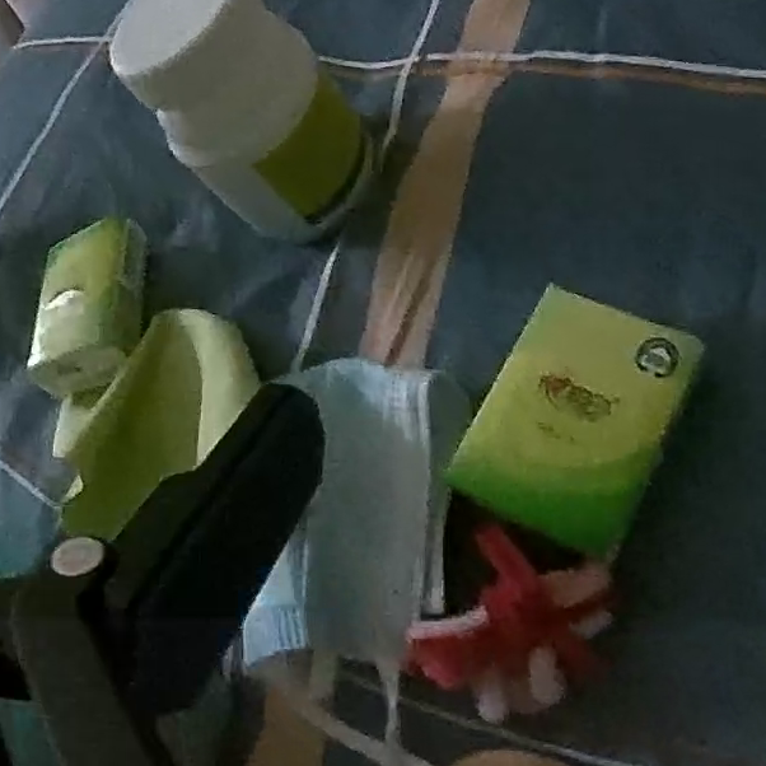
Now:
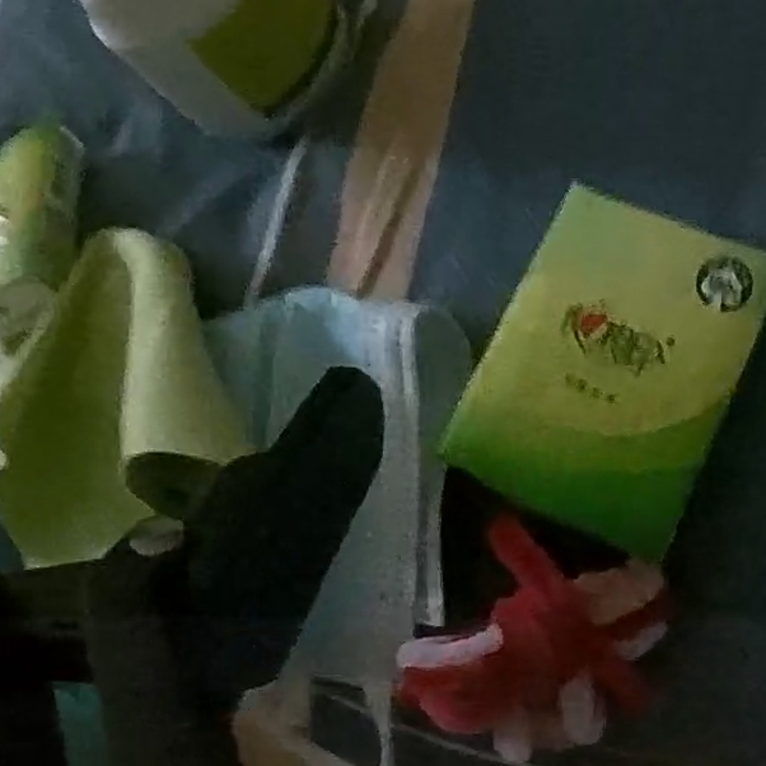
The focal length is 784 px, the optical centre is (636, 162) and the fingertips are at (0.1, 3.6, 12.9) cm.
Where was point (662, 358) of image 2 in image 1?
[609, 411]
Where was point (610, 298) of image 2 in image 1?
[572, 367]
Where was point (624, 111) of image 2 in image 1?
[590, 226]
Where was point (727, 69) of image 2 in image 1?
[672, 193]
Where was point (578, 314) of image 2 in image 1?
[548, 379]
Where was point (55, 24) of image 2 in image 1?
[114, 127]
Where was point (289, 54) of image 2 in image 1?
[329, 173]
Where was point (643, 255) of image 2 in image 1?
[597, 336]
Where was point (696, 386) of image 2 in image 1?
[634, 431]
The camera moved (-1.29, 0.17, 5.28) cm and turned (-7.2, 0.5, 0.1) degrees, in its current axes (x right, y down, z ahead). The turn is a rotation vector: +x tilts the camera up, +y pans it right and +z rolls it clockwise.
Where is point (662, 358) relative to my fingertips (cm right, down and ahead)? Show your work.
Same point in image 1: (609, 411)
Lens distortion: small
Without the rotation = (609, 411) rotated by (7.2, -0.5, -0.1) degrees = (603, 306)
Shift in x = 603 - 662 = -59 px
Pixels from centre = 603 - 636 = -33 px
Depth = (focal length * move right - pixels from centre * move ahead) / shift = (784 * (-1.29) - (-33) * 5.28) / (-59) = (-1011.36 - (-174.24)) / (-59) = -837.12 / (-59) = 14.2 cm
Right of the camera = (x - centre x) * depth / focal length = (662 - 636) * 14.2 / 784 = 0.5 cm
Down from the camera = (y - centre y) * depth / focal length = (358 - 162) * 14.2 / 784 = 3.5 cm
Offset = (right, down, depth) - fingertips = (0.5, 3.5, 14.2) - (0.1, 3.6, 12.9) = (0.4, -0.1, 1.3) cm
Would closing now pinch that exact spot? maybe
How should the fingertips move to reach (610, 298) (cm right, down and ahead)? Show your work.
Same point in image 1: (572, 367)
Lens distortion: small
Without the rotation = (572, 367) rotated by (7.2, -0.5, -0.1) degrees = (567, 265)
Shift in x = 567 - 610 = -43 px
Pixels from centre = 567 - 636 = -69 px
Depth = (focal length * move right - pixels from centre * move ahead) / shift = (784 * (-1.29) - (-69) * 5.28) / (-43) = (-1011.36 - (-364.32)) / (-43) = -647.04 / (-43) = 15.0 cm
Right of the camera = (x - centre x) * depth / focal length = (610 - 636) * 15.0 / 784 = -0.5 cm
Down from the camera = (y - centre y) * depth / focal length = (298 - 162) * 15.0 / 784 = 2.6 cm
Offset = (right, down, depth) - fingertips = (-0.5, 2.6, 15.0) - (0.1, 3.6, 12.9) = (-0.6, -1.0, 2.1) cm
Would closing now pinch that exact spot? no
